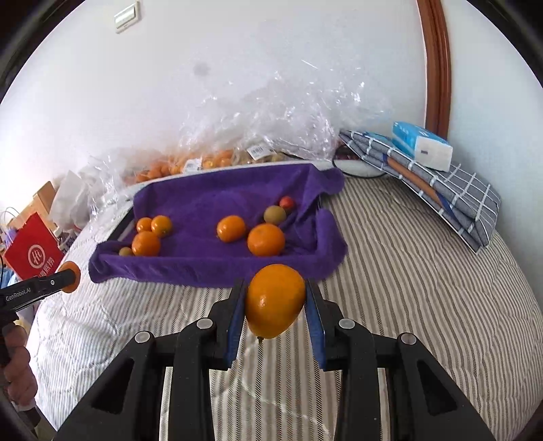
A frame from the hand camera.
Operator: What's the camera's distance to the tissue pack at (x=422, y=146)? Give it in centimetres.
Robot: 28.3 centimetres
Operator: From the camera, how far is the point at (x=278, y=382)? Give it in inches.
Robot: 5.5 inches
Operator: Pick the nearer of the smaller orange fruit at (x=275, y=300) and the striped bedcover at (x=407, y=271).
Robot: the smaller orange fruit
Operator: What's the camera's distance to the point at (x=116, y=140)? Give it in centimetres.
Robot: 45.9 centimetres
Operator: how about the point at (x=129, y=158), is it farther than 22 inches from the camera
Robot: nope
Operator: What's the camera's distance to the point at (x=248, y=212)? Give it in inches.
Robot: 11.5 inches
